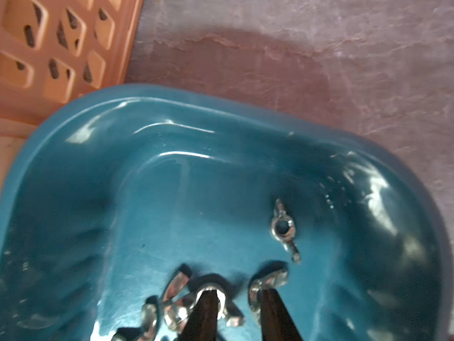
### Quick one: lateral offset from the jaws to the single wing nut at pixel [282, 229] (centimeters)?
2.7 cm right, approximately.

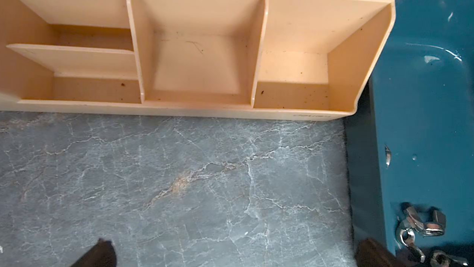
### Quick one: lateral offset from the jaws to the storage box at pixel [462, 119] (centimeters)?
23.5 cm right, approximately.

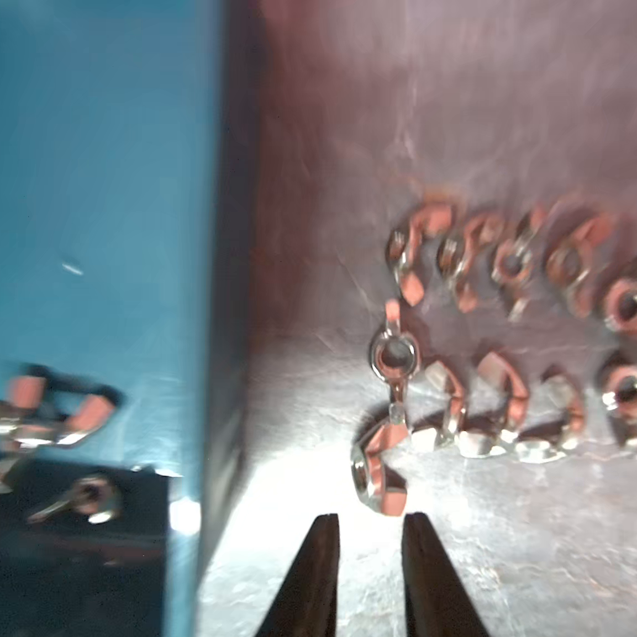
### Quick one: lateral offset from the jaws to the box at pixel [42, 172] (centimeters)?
12.3 cm left, approximately.

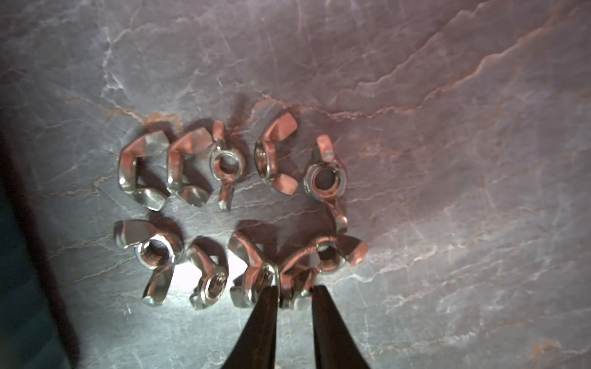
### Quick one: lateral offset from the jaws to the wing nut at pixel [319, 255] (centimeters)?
1.4 cm right, approximately.

